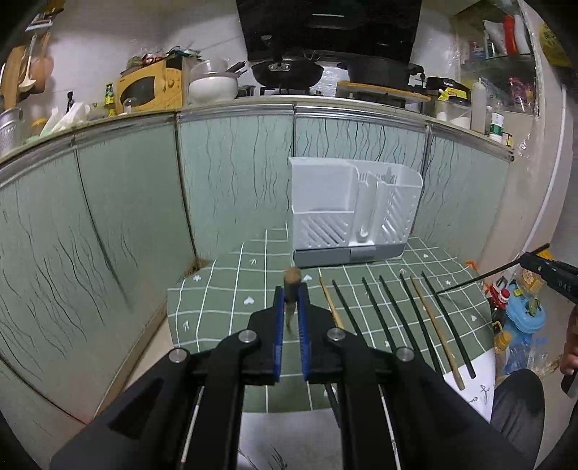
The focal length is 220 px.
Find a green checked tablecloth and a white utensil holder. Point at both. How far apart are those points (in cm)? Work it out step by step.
Green checked tablecloth: at (231, 300), depth ≈ 32.8 cm
White utensil holder: at (352, 213), depth ≈ 36.1 cm
Offset across the image ≈ 23.9 cm
Depth offset = 36.1 − 32.8 = 3.3 cm
Distance = √(offset across the image² + depth offset²) = √(23.9² + 3.3²) = 24.1 cm
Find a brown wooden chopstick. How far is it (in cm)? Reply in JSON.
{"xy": [291, 280], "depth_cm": 11.3}
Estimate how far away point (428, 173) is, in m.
0.623
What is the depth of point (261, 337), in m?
0.081
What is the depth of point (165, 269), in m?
0.773
